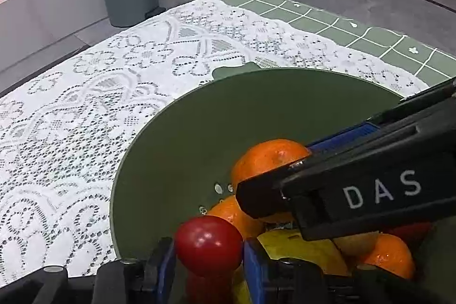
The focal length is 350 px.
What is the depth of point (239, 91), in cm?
23.6
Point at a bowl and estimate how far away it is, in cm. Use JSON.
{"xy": [173, 172], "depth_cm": 22.2}
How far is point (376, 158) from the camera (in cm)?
7.0
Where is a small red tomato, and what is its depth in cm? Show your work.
Position in the image: (207, 243)
Edges: (208, 216), (208, 275)
Size in pixels = 275 − 216 = 59 px
Real size ≈ 2.6 cm
Depth = focal length × real size / size in pixels = 350 × 2.6 / 59 = 15.4 cm
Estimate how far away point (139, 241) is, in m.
0.17
